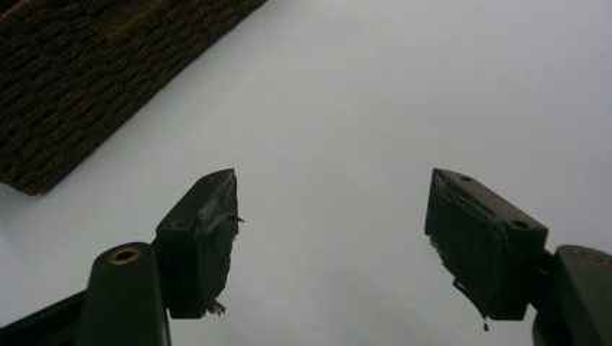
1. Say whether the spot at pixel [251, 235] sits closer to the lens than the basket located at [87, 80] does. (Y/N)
Y
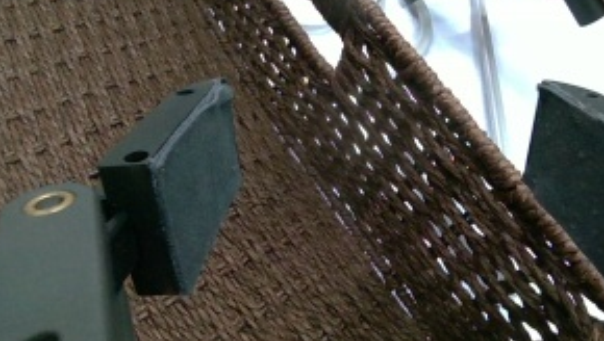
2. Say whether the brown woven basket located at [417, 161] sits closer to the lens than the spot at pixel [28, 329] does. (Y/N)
N
